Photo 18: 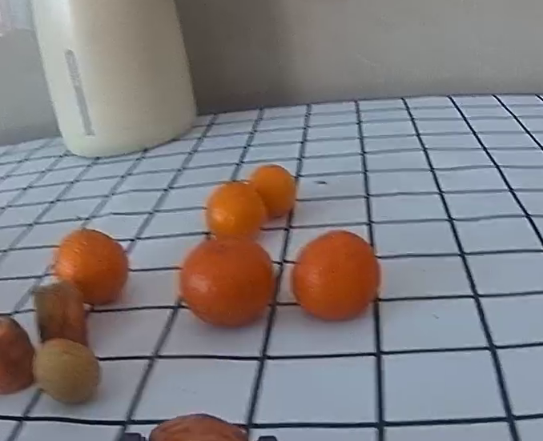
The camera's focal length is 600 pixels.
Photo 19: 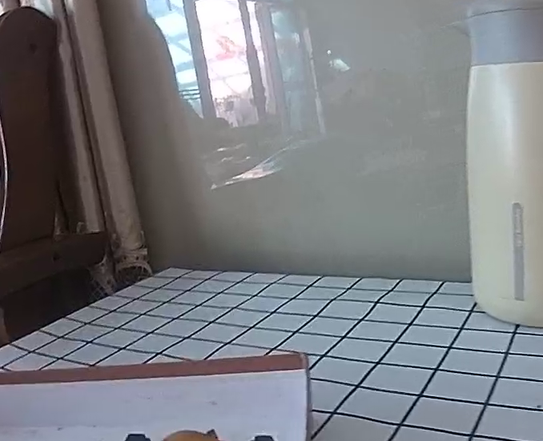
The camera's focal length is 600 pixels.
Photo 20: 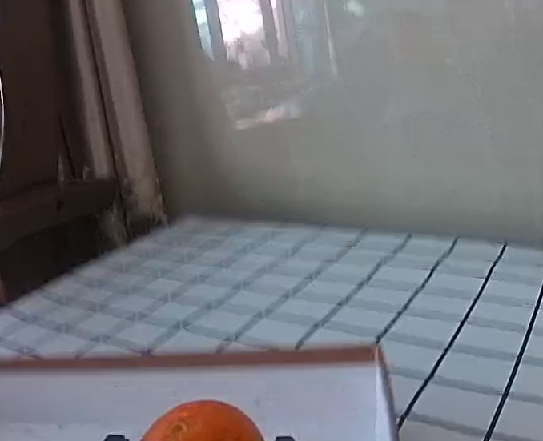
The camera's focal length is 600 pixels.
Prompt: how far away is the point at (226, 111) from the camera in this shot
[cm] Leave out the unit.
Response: 70.2

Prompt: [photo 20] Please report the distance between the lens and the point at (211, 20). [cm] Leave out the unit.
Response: 67.6

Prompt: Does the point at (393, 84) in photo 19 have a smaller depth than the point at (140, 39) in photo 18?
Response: No.

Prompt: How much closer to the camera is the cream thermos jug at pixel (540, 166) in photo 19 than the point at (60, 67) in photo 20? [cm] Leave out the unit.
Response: 27.6

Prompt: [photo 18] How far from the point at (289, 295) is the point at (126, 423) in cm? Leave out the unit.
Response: 10.3

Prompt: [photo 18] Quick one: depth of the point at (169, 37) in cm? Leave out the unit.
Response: 52.5

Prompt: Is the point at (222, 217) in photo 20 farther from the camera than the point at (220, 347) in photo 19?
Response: Yes.

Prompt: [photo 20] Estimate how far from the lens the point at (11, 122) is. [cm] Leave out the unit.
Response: 64.2

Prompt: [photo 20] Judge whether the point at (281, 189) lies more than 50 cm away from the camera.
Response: Yes.

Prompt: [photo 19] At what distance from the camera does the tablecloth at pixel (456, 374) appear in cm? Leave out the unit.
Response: 41.3

